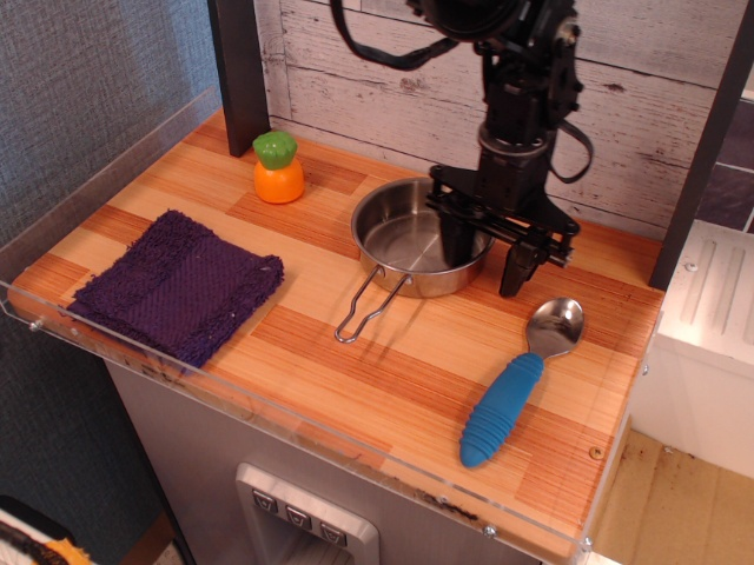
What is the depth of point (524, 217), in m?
0.432
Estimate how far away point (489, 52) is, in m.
0.306
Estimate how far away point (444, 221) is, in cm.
46.7
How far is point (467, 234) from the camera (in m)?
0.484
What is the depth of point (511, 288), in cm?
46.5
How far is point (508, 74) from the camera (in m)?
0.396
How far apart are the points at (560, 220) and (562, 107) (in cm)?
6.9
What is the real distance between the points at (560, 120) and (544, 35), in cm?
7.4
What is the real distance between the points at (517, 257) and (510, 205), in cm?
3.5
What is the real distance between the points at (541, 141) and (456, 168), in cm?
7.1
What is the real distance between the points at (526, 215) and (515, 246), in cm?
2.0
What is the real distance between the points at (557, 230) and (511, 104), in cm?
8.2
